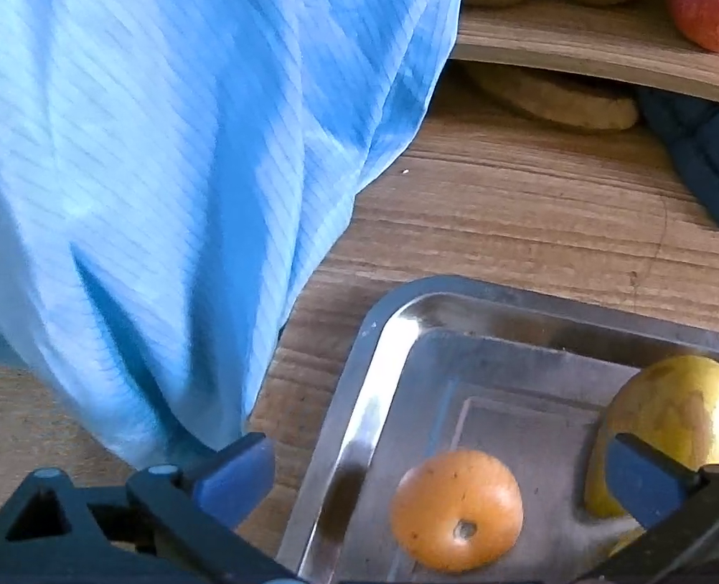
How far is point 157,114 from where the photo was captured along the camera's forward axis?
0.573 feet

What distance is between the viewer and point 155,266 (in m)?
0.203

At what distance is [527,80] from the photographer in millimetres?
285

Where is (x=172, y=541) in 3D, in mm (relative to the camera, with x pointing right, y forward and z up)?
(-31, 74, -39)

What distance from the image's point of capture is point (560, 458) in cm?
20.3

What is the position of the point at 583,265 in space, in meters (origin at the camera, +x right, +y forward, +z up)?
(0.112, 0.250, 0.014)

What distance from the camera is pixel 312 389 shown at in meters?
0.241

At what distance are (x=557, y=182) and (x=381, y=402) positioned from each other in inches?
6.15

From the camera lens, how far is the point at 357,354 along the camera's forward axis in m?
0.231

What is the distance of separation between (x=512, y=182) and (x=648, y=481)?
0.211 metres

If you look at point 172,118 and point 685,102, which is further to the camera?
point 685,102

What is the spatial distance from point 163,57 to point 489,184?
18.8 cm

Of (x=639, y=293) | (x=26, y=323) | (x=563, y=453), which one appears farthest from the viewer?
(x=639, y=293)

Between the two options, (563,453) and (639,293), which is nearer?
(563,453)

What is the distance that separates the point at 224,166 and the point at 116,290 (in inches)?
2.53

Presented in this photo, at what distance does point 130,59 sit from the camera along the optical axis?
0.153m

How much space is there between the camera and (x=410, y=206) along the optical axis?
11.27 inches

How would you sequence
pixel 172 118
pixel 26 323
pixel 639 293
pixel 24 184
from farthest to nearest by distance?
pixel 639 293 > pixel 172 118 > pixel 26 323 > pixel 24 184

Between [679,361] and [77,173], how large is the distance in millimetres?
221

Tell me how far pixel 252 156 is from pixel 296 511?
14.3 centimetres

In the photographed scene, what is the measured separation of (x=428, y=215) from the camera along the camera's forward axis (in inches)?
11.10

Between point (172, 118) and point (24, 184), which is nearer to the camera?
point (24, 184)

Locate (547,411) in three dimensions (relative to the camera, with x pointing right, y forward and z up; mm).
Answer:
(80, 214, -52)
